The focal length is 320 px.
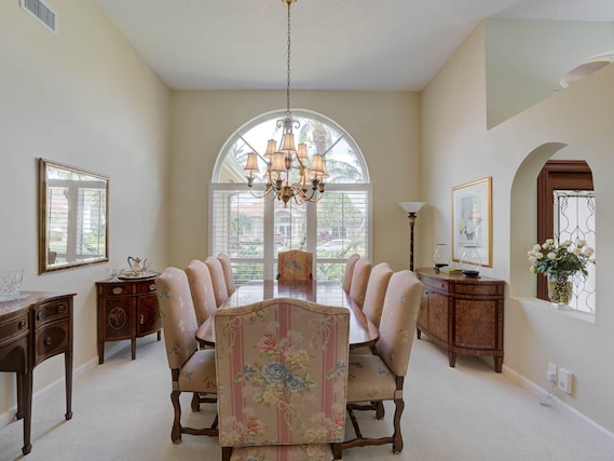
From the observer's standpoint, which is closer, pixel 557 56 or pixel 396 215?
pixel 557 56

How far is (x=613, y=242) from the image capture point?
200 cm

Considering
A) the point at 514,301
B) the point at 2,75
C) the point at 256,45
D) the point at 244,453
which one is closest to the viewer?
the point at 244,453

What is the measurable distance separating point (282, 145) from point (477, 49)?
7.76 feet

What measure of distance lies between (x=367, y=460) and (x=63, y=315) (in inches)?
83.2

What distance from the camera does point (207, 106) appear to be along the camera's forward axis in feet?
16.0

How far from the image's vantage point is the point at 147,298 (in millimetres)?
3370

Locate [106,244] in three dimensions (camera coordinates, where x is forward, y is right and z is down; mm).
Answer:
(3294, -2027, 142)

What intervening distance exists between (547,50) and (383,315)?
3195mm

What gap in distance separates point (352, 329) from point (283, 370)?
0.64 m

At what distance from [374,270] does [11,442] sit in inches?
102

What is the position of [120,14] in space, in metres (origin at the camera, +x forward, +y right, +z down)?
(3.19, -1.83, -2.11)

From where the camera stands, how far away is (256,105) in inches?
193

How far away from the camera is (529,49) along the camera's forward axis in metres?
3.21

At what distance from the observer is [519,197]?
2.93m

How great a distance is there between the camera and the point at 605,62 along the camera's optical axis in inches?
129

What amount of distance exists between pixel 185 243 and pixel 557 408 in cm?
456

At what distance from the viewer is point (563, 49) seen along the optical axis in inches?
127

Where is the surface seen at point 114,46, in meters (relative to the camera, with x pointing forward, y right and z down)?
(3.41, -2.01, -1.92)

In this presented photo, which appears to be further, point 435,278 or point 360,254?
point 360,254

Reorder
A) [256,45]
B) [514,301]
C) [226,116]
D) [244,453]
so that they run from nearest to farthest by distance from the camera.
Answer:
[244,453]
[514,301]
[256,45]
[226,116]

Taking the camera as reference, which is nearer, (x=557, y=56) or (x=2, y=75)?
(x=2, y=75)

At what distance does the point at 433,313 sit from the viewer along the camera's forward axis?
3.43m
